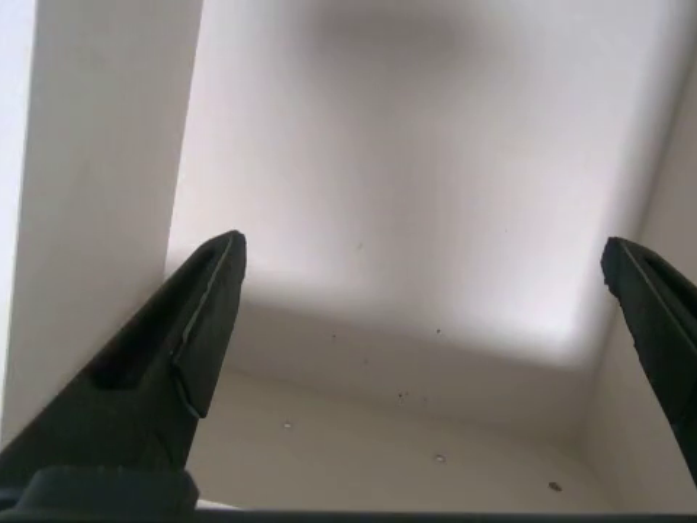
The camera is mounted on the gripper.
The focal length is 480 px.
| the surface at 111,42 observed depth | 22.6 centimetres |
| foreground pick, the surface at 116,100 vs the surface at 424,257 | the surface at 116,100 |
| sensor-to-surface at 659,205 distance | 26.5 centimetres |
| depth reading for the surface at 492,164 | 29.0 centimetres |
